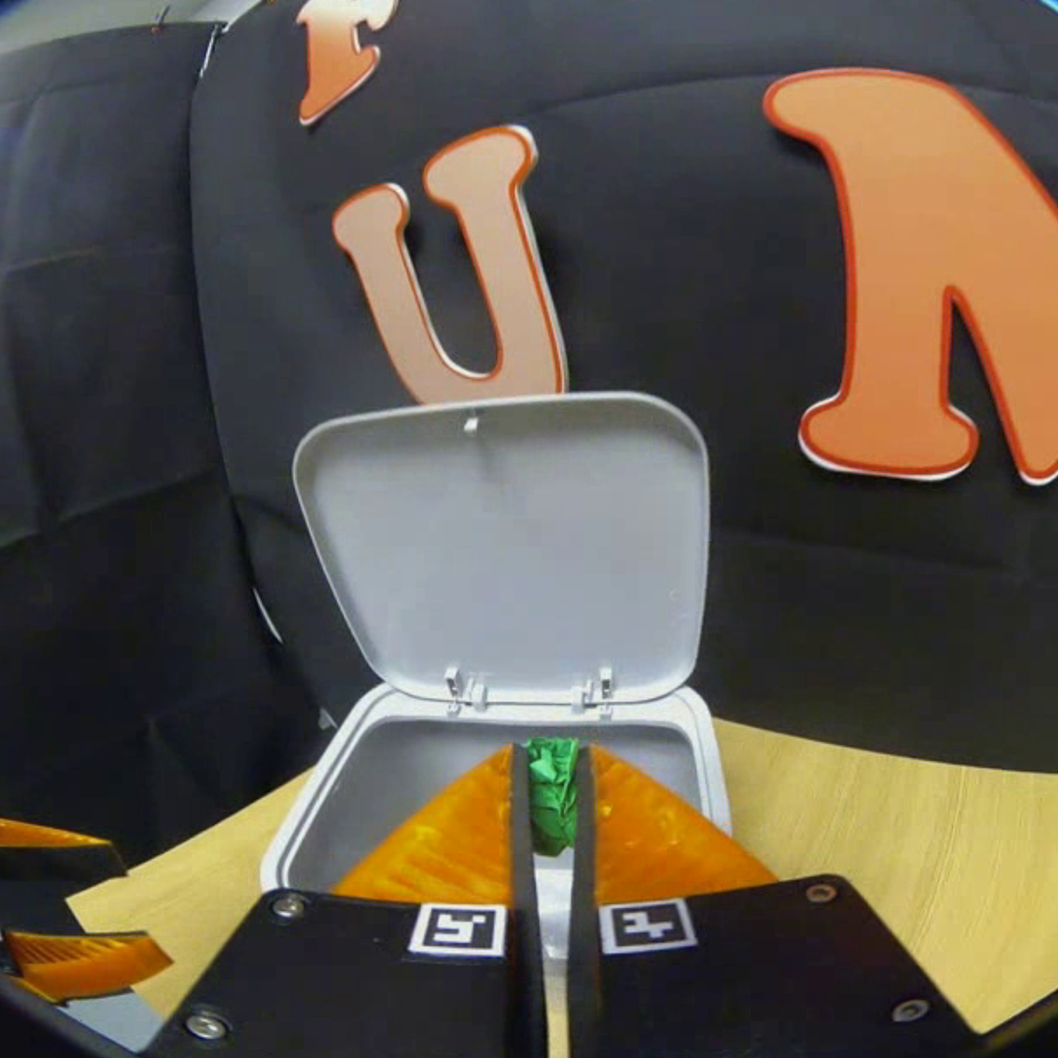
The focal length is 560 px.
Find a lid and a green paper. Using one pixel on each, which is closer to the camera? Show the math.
Lid: at (500, 510), depth ≈ 23.2 cm
Green paper: at (554, 830), depth ≈ 11.3 cm
Comparison: 11.3 < 23.2
Closer: green paper
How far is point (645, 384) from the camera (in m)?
0.404
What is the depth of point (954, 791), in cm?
37.6
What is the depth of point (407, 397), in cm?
54.1
